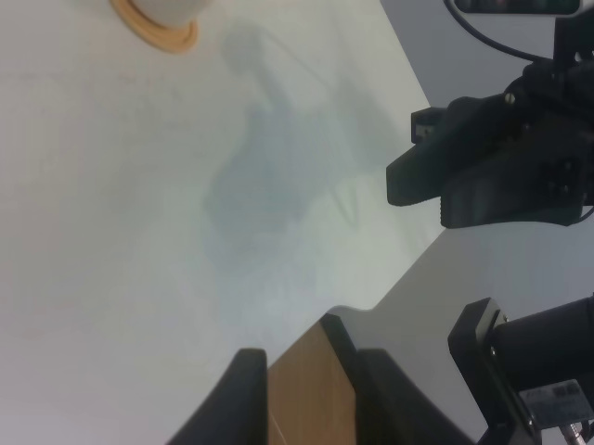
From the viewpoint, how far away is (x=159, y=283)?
27.7 cm

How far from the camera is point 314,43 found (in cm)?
50.8

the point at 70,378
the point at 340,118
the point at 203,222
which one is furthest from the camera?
the point at 340,118

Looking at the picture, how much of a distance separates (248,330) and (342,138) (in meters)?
0.23

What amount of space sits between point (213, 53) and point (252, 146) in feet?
0.23

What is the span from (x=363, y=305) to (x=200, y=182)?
16.1 centimetres

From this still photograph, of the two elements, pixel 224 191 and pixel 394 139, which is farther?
pixel 394 139

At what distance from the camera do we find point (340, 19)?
1.872 ft

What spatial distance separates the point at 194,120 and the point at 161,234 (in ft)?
0.28

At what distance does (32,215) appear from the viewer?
23.9 cm

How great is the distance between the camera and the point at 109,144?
285 mm

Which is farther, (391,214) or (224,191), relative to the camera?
(391,214)

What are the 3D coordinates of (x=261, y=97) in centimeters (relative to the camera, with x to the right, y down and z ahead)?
(-2.5, -8.8, 40.8)

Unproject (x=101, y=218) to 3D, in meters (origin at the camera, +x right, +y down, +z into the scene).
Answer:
(-0.091, -0.001, 0.265)

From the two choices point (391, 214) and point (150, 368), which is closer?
point (150, 368)

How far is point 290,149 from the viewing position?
41.4cm

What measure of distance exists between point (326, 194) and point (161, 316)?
192 millimetres

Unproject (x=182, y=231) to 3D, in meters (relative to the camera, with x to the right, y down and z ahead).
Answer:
(-0.061, 0.006, 0.301)

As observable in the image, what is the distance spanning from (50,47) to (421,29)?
591 mm

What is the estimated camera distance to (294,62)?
0.47m

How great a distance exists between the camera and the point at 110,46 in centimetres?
31.0

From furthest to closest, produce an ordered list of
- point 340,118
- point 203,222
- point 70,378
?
point 340,118 → point 203,222 → point 70,378

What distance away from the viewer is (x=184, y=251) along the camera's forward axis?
0.30 metres
